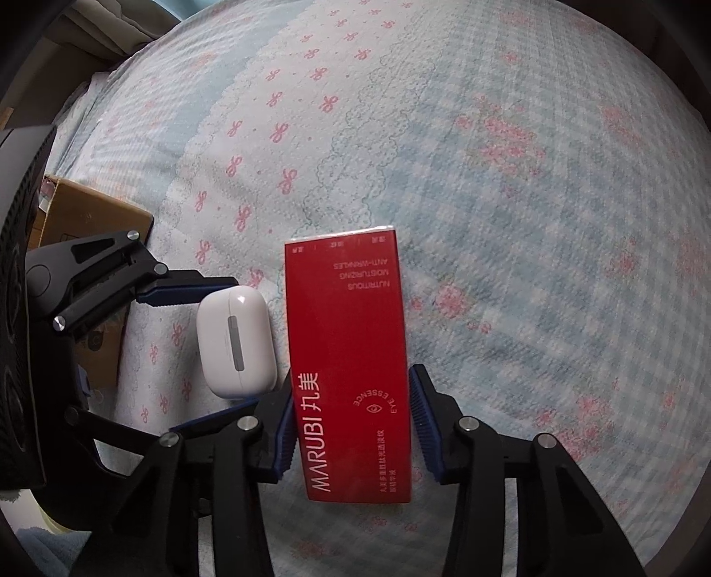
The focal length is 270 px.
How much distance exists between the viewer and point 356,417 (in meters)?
0.09

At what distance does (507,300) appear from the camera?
0.11 metres

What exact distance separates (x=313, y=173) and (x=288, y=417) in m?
0.13

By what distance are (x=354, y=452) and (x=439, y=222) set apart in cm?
10.7

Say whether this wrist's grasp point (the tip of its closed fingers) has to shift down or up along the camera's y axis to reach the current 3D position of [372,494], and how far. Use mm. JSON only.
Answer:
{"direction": "down", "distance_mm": 35}

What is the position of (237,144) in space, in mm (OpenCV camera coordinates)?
(-87, -115, 162)

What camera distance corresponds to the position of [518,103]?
0.12 meters

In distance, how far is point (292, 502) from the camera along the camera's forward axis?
13.1cm

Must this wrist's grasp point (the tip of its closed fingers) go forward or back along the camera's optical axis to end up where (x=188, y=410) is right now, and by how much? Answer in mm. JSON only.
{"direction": "forward", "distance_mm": 27}

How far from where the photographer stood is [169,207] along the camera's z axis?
0.576ft

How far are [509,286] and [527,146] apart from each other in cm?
8.6

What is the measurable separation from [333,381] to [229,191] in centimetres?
14.5

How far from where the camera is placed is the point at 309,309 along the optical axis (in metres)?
0.09

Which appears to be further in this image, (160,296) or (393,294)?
(160,296)

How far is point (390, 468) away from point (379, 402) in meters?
0.03

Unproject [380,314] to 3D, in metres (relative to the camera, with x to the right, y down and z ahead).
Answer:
(0.008, 0.004, 0.090)

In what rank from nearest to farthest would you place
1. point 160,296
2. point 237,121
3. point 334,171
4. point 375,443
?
point 375,443, point 160,296, point 334,171, point 237,121

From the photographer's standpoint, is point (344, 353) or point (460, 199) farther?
point (460, 199)

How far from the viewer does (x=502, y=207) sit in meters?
0.12

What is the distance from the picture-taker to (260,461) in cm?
6.3

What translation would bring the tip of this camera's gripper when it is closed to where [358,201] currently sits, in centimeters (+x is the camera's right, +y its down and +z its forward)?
(0.0, -8.9, 0.6)

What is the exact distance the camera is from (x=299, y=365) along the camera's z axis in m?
0.09

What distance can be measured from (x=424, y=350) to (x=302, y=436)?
0.215 feet

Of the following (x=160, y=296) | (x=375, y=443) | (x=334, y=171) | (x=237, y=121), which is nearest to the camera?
(x=375, y=443)

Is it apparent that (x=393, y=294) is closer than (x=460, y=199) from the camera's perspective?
Yes

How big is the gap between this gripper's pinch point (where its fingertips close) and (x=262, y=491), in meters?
0.11

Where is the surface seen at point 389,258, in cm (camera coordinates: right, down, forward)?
(1.1, -1.4, 9.1)
